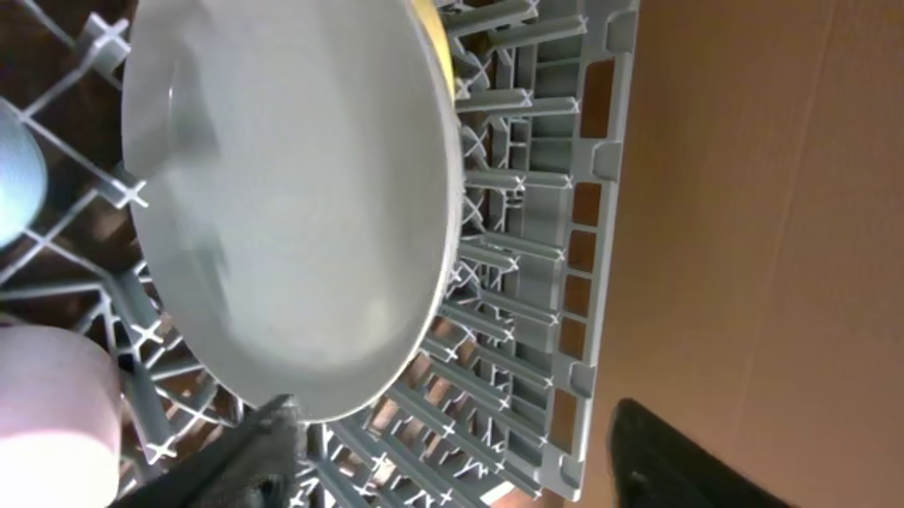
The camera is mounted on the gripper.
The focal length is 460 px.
Find a pale plate and give the pixel. If something is missing from the image, reply "none".
(283,212)
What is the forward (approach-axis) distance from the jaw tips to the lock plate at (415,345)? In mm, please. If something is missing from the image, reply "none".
none
